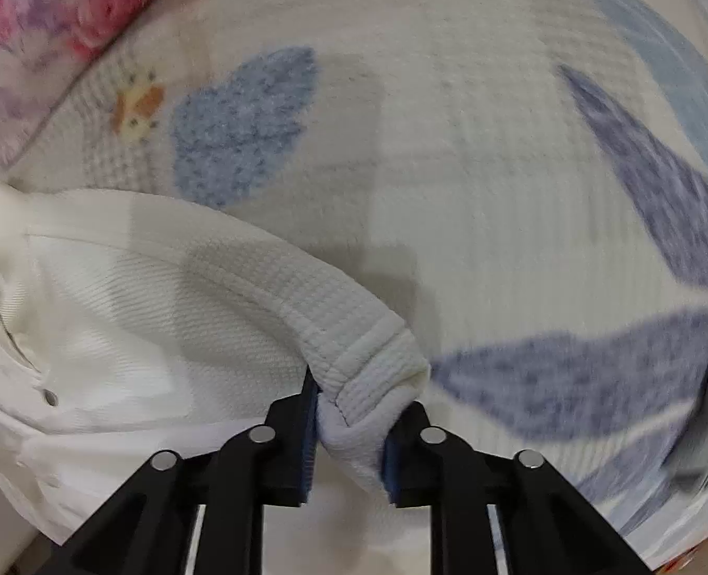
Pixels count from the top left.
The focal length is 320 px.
Which object, the spot at <241, 463> or the spot at <270, 160>, has more distance to the camera?
Answer: The spot at <270, 160>, by depth.
depth from camera for the spot at <297, 310>
Answer: Close to 10.2 centimetres.
I'd like the distance from the camera to the spot at <210, 326>.
Answer: About 11.7 centimetres.
Please tell me the depth of the spot at <386, 277> as seen from the camera.
Answer: It's about 11.4 centimetres away.
Camera-to-spot at <620, 309> range?
Answer: It's about 10.7 centimetres away.
Taking depth into account, what's the distance between the spot at <297, 310> and the spot at <386, 277>?
Answer: It's about 3.4 centimetres.
